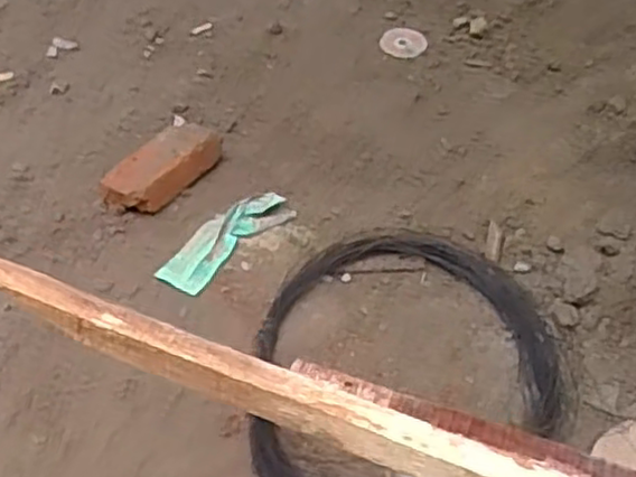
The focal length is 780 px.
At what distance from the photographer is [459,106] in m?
1.237

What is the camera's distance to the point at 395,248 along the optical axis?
3.207ft

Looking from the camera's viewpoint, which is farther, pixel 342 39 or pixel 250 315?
pixel 342 39

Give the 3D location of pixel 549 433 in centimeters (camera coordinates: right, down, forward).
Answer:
(23.5, 19.9, 78.8)

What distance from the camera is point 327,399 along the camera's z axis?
17.41 inches

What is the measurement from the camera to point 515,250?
0.990 m

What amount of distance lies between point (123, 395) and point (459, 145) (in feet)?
1.988

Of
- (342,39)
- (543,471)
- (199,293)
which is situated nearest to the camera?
(543,471)

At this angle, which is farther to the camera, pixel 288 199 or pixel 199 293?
pixel 288 199

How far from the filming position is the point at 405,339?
0.912 meters

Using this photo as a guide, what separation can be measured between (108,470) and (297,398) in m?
0.447

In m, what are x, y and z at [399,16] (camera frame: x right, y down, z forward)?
(0.147, -0.403, 1.411)

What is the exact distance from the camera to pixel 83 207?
1.084m

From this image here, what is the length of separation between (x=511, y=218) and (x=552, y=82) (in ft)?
1.155

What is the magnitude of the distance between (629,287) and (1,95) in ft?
3.292

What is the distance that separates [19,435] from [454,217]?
592 mm

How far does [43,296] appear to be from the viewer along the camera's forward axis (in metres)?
0.480

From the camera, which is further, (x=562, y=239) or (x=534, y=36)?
(x=534, y=36)

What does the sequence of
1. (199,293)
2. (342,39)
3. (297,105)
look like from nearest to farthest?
(199,293) → (297,105) → (342,39)

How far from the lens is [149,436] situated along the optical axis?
2.760 feet

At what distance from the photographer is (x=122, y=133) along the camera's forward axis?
1.215m

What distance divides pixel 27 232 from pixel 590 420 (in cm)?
74.3

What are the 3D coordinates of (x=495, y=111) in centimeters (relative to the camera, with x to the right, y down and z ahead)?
(28.0, -20.1, 122.5)
